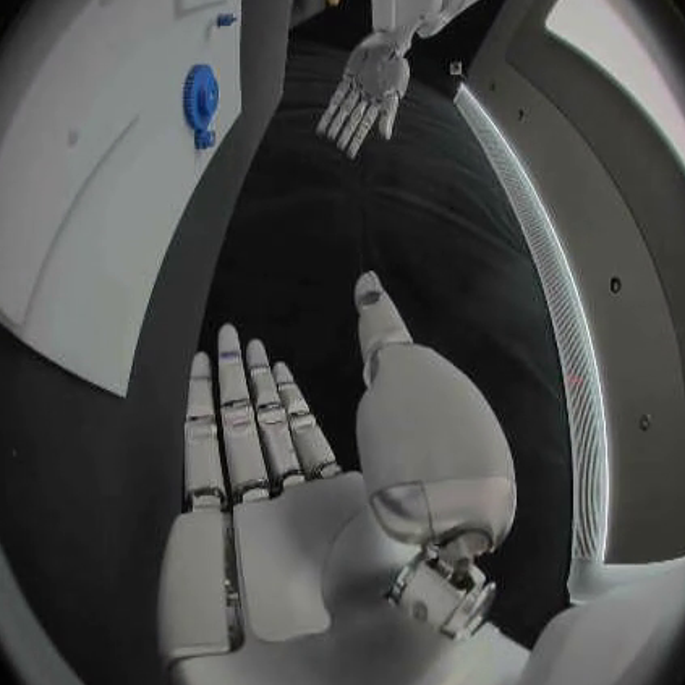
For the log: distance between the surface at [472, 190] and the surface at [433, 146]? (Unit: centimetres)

Roughly 39.6 centimetres.

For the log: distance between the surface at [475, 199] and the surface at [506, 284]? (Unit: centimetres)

Roughly 52.8 centimetres.

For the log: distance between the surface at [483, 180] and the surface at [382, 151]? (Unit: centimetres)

Roughly 84.1 centimetres.

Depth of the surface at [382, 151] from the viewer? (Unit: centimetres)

Looks like 109.6 centimetres.

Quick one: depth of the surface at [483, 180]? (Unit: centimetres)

Estimated at 126.9 centimetres.

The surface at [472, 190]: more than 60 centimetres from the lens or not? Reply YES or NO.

YES

